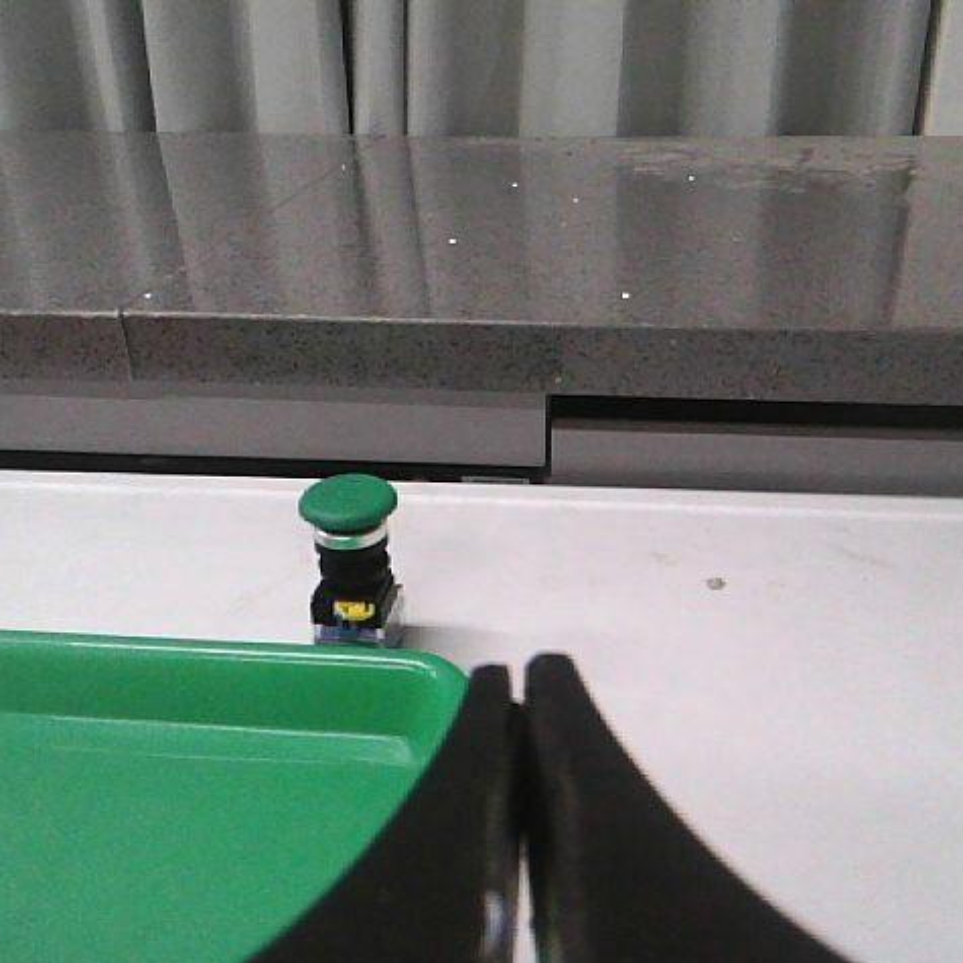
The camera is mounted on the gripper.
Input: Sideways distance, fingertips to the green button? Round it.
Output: Left 0.07 metres.
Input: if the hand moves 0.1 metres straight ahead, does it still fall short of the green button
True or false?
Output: True.
